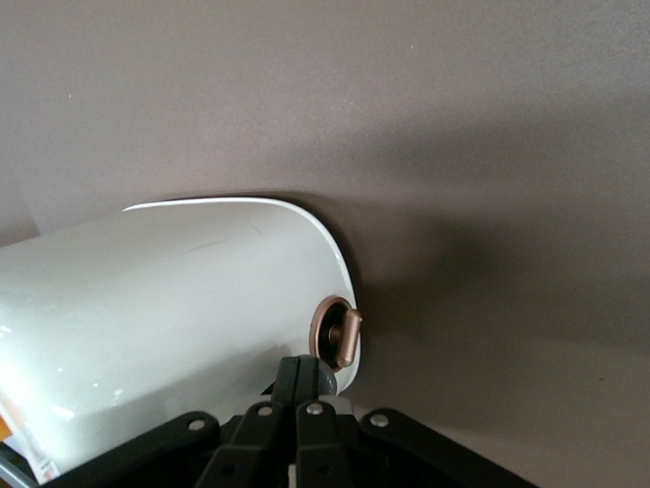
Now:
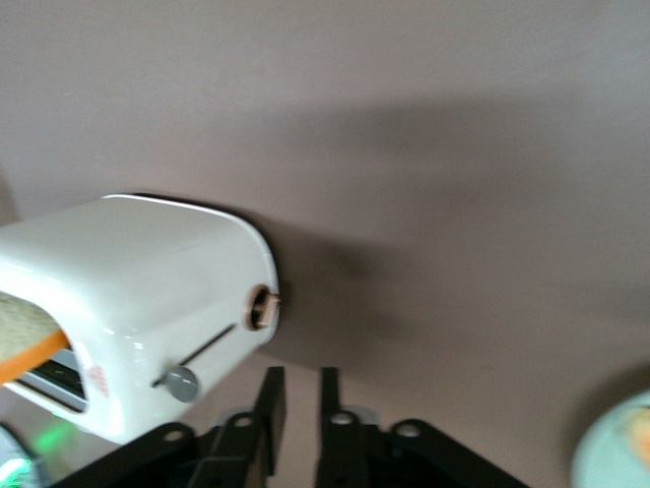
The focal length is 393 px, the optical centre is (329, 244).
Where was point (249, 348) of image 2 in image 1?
hidden
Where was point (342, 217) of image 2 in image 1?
[450, 171]
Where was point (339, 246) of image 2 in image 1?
[450, 222]
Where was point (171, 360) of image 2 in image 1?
hidden
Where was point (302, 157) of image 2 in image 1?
[374, 90]
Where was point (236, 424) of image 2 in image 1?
on the gripper
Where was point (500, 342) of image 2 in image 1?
out of view
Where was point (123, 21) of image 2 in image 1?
out of view
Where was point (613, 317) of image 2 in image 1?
out of view
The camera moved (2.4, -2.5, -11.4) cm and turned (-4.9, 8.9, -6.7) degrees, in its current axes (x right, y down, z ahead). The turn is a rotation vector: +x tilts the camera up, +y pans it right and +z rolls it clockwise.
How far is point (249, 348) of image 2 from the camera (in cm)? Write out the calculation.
Match in image 1: hidden, so can't triangulate
Depth by eye ≈ 33.4 cm
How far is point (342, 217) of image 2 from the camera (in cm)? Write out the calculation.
Match in image 1: (450, 171)
Lens distortion: small
Without the rotation = (450, 171) rotated by (4.9, -8.9, 6.7) degrees = (397, 150)
Shift in y = 150 - 217 = -67 px
Pixels from centre = 150 - 244 = -94 px
Depth = (focal length · move down - pixels from centre · move ahead) / shift = (393 · (-2.5) - (-94) · (-11.4)) / (-67) = (-982.5 - 1071.6) / (-67) = -2054.1 / (-67) = 30.7 cm
